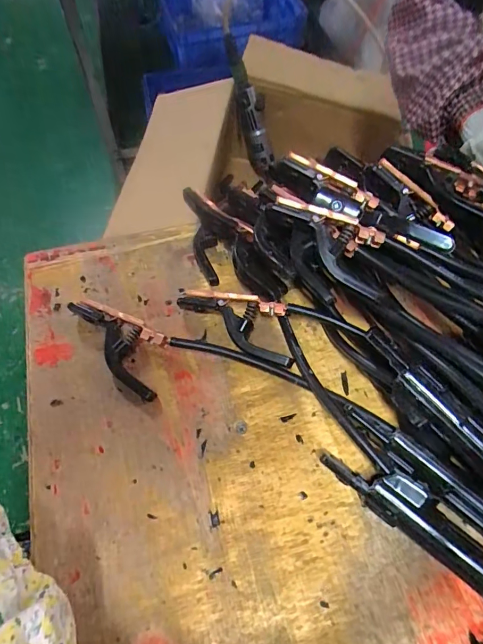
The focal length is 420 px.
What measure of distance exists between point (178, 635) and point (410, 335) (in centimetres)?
27.0

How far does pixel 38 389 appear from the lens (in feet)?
1.185

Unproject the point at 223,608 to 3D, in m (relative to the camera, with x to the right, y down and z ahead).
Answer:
(-0.013, 0.199, 0.290)

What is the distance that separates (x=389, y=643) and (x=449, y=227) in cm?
33.9

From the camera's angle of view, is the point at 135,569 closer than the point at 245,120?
Yes

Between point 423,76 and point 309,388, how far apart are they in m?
0.414

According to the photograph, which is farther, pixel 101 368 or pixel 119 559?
pixel 101 368

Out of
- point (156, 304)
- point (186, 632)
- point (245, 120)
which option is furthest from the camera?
point (245, 120)

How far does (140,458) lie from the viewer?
337 millimetres

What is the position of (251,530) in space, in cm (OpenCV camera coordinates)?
(0.7, 15.6, 31.3)

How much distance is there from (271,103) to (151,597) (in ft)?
2.469

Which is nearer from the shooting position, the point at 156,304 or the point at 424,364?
the point at 424,364

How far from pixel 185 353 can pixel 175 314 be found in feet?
0.141

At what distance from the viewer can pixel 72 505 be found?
0.318 metres

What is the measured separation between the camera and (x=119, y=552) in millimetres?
305

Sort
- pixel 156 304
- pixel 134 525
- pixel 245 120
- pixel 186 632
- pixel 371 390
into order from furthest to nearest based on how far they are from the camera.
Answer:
pixel 245 120 > pixel 156 304 > pixel 371 390 > pixel 134 525 > pixel 186 632

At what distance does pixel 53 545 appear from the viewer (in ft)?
1.006

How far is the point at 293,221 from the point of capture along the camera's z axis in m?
0.342

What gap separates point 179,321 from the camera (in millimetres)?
399

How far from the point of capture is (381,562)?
302 mm

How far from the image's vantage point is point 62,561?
0.302 m

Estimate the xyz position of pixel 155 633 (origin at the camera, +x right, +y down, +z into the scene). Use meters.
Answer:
(-0.058, 0.210, 0.282)

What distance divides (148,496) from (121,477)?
27 millimetres
